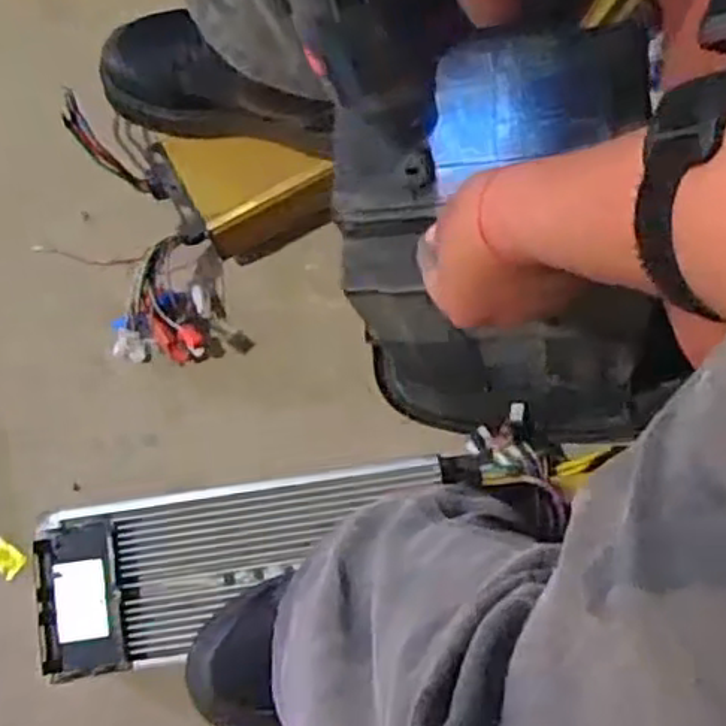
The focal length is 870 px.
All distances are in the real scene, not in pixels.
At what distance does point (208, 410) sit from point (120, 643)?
21.0 cm

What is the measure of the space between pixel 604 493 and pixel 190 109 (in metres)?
0.587

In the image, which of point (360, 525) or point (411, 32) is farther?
point (360, 525)

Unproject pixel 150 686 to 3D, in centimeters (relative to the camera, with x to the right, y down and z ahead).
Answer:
(-17.9, 27.2, 72.8)

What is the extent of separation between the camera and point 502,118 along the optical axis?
51.5 centimetres

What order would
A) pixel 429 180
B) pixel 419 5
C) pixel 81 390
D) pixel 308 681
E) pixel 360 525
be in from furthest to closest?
1. pixel 81 390
2. pixel 360 525
3. pixel 429 180
4. pixel 308 681
5. pixel 419 5

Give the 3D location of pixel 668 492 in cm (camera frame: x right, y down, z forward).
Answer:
(8.3, 3.5, 24.0)

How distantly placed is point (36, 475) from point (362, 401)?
0.970 feet

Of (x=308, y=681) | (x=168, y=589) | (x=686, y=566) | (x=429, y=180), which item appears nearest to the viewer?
(x=686, y=566)

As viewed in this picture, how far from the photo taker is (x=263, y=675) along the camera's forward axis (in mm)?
605

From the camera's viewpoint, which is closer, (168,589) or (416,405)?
(168,589)

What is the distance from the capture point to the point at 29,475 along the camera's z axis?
748 millimetres

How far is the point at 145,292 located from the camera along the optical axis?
767 millimetres

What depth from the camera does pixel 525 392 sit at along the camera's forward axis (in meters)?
0.777

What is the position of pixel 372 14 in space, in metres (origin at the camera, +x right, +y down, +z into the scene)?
(0.004, -0.135, 0.334)

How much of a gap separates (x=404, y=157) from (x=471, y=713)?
0.349 metres

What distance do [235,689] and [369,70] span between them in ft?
1.410

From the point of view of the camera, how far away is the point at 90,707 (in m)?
0.713

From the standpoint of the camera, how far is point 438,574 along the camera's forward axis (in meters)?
0.379

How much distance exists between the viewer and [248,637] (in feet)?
2.019

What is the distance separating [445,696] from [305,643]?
0.266 m

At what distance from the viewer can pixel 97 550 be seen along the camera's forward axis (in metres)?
0.698

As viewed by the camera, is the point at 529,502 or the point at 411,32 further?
the point at 529,502
